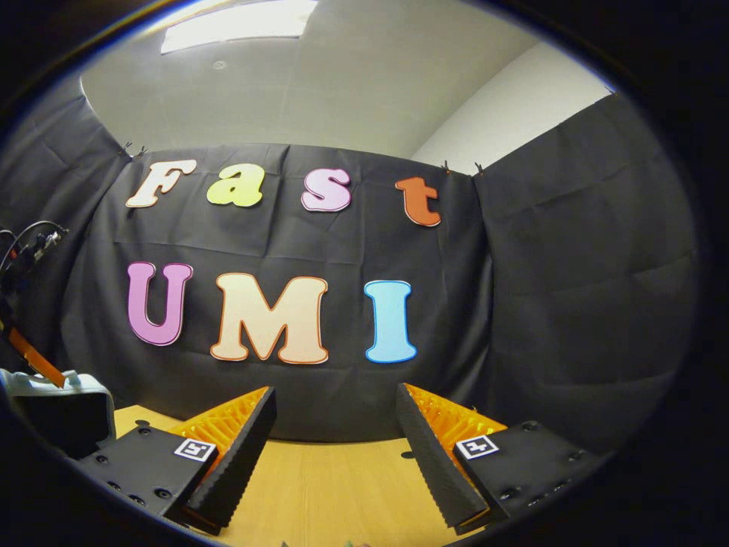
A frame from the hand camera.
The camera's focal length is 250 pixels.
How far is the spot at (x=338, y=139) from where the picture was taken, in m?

2.081 m

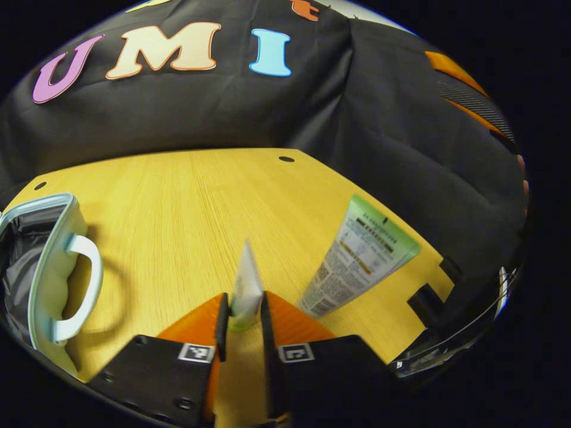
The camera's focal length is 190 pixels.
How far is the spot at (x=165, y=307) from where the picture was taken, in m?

0.138 m

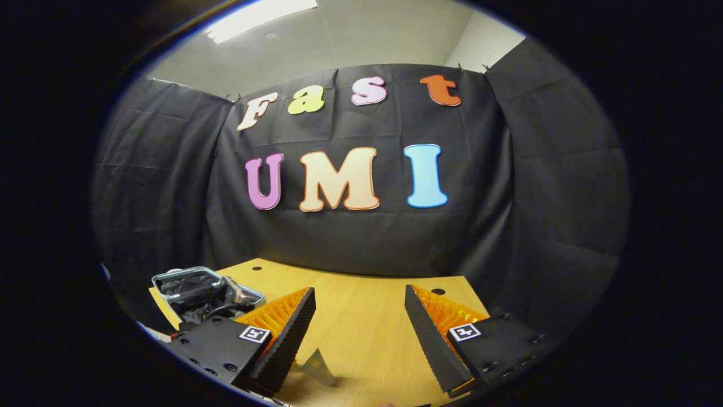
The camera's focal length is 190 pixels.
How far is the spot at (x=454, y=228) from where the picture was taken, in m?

0.734 m

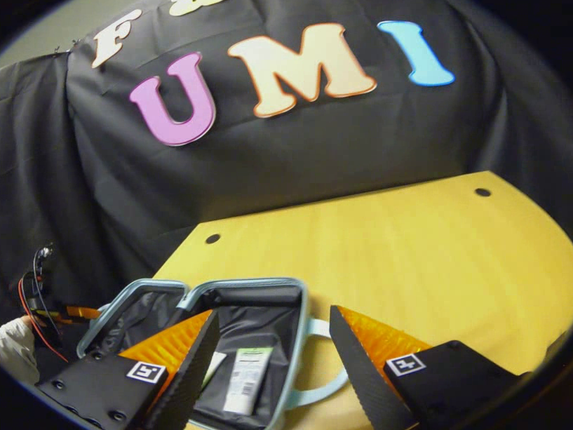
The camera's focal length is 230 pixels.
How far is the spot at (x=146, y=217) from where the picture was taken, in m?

0.774 m

